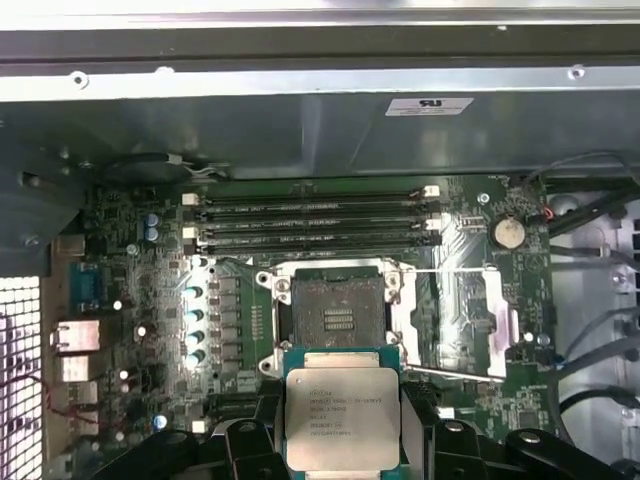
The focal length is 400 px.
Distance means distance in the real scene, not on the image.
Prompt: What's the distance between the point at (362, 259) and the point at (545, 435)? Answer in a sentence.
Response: Measured point to point, the point at (362, 259) and the point at (545, 435) are 16 cm apart.

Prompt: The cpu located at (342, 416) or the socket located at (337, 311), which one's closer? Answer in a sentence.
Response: For the socket located at (337, 311) versus the cpu located at (342, 416), closer to the camera is the cpu.

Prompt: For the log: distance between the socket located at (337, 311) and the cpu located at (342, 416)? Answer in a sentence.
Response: A straight line from the socket located at (337, 311) to the cpu located at (342, 416) would be 11 cm long.

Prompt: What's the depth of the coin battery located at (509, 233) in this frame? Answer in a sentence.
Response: Measured from the camera, the coin battery located at (509, 233) is 26 cm away.

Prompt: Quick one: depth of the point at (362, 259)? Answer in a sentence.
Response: Seen from the camera, the point at (362, 259) lies at a depth of 26 cm.

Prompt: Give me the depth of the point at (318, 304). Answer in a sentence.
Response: The point at (318, 304) is at a depth of 25 cm.

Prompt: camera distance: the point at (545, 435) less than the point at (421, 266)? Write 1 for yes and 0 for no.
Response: 1

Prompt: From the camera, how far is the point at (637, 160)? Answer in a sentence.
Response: The point at (637, 160) lies at roughly 24 cm from the camera.

